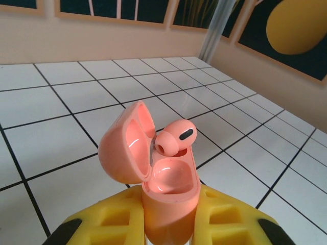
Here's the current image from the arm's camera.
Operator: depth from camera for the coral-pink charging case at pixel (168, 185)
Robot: 7.7 cm.
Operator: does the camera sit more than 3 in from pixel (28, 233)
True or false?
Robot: True.
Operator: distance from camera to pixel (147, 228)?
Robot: 7.3 cm.
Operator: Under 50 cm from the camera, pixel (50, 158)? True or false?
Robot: True.
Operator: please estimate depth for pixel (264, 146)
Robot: 43.4 cm.
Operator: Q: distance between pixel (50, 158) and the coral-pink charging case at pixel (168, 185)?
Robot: 24.4 cm.
